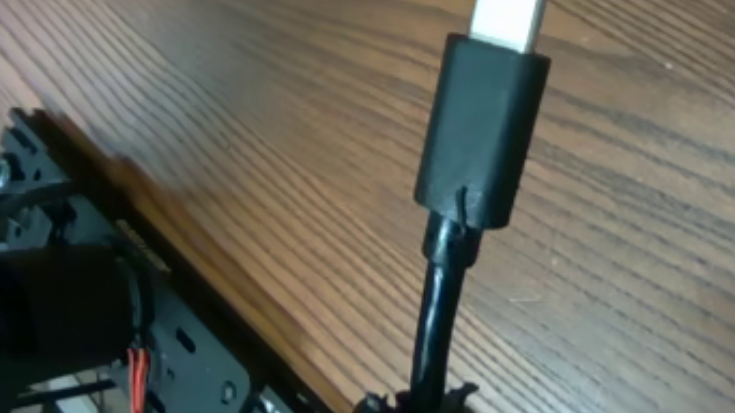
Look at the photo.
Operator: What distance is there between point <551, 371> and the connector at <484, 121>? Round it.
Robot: Estimated: 21 centimeters.
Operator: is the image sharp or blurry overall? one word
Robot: Blurry
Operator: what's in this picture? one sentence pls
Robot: A black cable plug with a metal tip over a brown wood-grain surface, with part of a dark mechanical assembly at the left.
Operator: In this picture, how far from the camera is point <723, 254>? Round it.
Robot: 23 centimeters from the camera.
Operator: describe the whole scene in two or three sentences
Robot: A black cable with a rectangular plug and a silver metal tip runs up the right side of the view, over a brown wood-grain surface. At the lower left there's a dark plate with holes and slots, a black cylindrical part and some red wires. A jagged black piece sits around the cable at the bottom edge.
